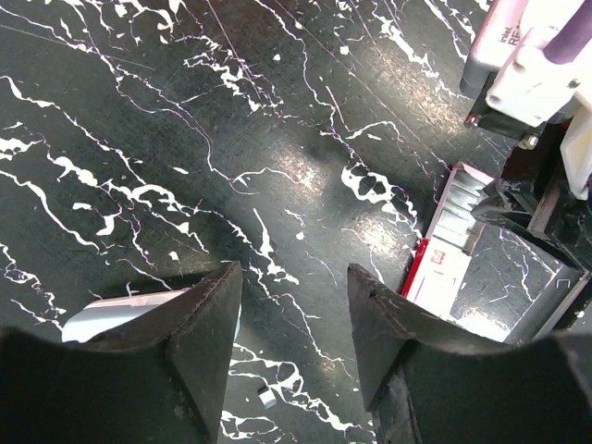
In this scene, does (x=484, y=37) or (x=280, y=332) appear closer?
(x=484, y=37)

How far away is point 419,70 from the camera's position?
10.49 inches

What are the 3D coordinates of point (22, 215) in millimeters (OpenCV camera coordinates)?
(-180, -7, 234)

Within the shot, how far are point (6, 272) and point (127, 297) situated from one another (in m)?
0.079

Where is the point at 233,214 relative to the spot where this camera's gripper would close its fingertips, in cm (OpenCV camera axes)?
(-4.3, -2.7, 10.7)

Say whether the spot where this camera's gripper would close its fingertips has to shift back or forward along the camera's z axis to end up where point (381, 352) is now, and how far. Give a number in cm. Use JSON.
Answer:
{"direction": "back", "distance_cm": 5.6}

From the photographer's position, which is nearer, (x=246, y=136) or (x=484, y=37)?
(x=484, y=37)

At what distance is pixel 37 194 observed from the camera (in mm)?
234

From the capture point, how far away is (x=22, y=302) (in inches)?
9.44

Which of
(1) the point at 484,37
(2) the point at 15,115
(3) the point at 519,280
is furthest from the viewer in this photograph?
(3) the point at 519,280

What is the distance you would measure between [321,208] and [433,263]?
9.5cm

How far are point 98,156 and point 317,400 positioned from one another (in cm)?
24.1

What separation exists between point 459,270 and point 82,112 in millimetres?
290

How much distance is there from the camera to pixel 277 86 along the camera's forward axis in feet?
0.824

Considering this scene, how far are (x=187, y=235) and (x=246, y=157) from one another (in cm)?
6.8

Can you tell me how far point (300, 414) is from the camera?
0.926 feet

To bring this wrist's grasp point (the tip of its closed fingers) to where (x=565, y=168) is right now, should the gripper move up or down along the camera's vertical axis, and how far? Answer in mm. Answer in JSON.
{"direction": "up", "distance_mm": 41}

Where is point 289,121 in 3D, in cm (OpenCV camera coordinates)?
(-0.6, -7.3, 25.5)

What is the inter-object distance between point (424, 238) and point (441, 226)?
0.053 ft

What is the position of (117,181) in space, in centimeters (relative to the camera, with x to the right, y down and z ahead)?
(-12.1, -2.9, 24.1)

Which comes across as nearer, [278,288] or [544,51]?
[544,51]

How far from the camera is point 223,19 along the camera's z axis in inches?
9.47

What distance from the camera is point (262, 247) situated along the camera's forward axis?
262 mm

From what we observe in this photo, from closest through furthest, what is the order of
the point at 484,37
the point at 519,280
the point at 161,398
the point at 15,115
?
the point at 161,398 < the point at 484,37 < the point at 15,115 < the point at 519,280

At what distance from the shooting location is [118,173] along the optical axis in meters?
0.241

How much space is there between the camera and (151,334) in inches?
2.96

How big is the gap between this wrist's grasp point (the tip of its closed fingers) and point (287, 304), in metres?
0.128
